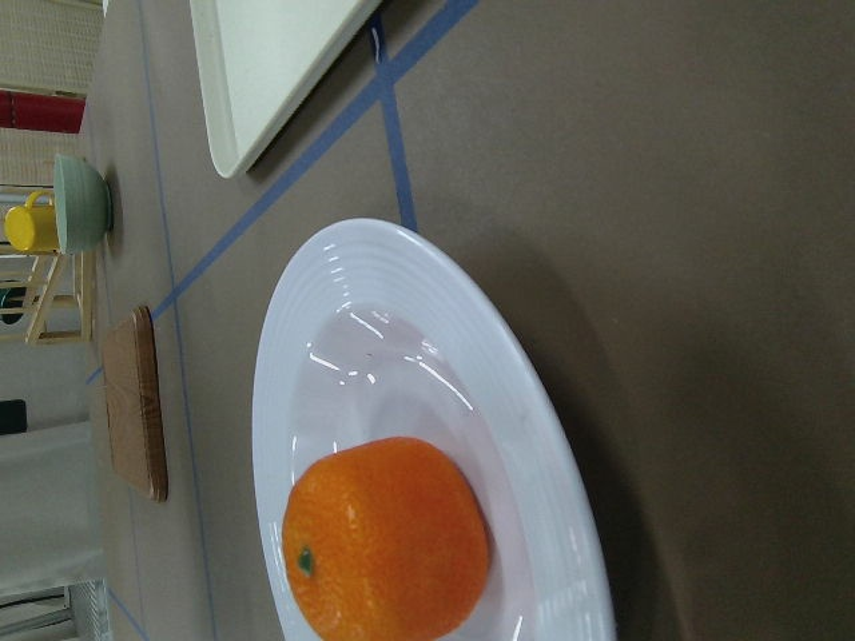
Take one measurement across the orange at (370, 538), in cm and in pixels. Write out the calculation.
True span ≈ 6.8 cm
Edges: (283, 538), (486, 538)
Apparent span = 486 - 283 = 203 px
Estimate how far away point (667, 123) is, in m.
0.149
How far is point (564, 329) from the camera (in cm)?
18.1
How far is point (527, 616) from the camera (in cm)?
18.6
